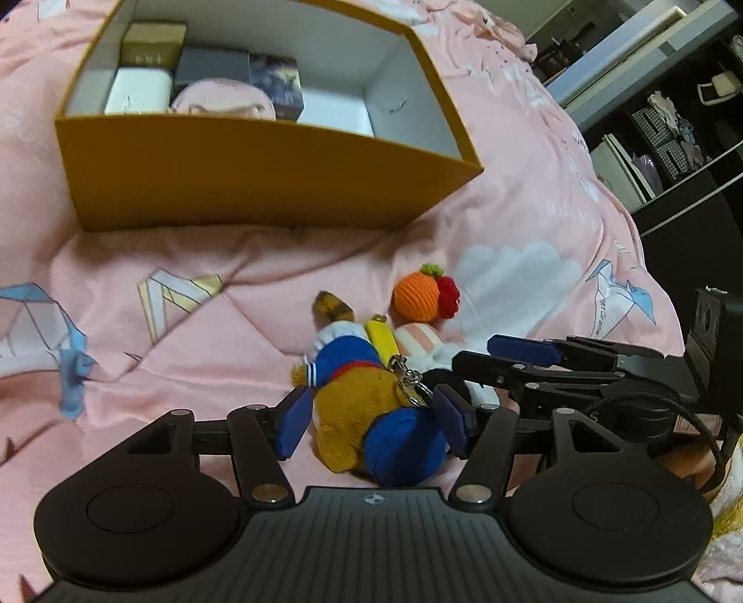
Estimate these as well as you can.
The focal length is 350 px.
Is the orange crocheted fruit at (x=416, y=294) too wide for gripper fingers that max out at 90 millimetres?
No
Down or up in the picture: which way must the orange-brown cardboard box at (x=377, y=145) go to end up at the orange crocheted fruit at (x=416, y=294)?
Down
